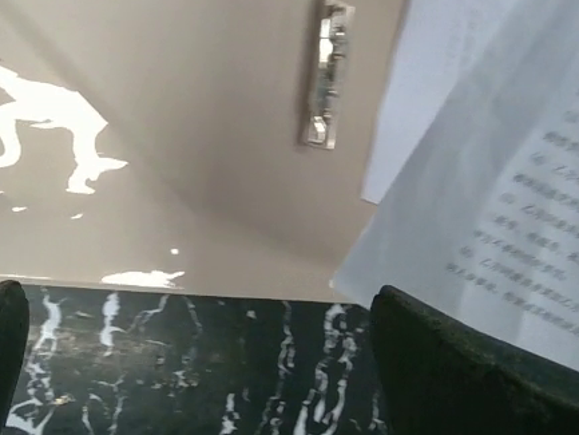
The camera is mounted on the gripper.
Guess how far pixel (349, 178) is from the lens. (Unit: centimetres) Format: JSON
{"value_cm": 41.5}
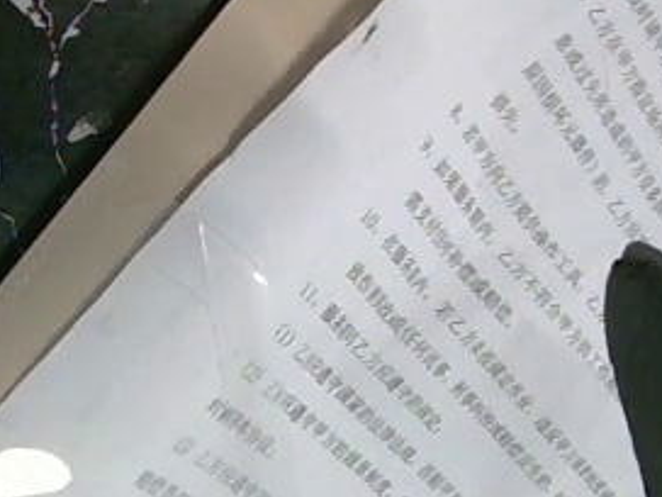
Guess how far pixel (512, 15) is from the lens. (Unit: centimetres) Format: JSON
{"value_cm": 19.9}
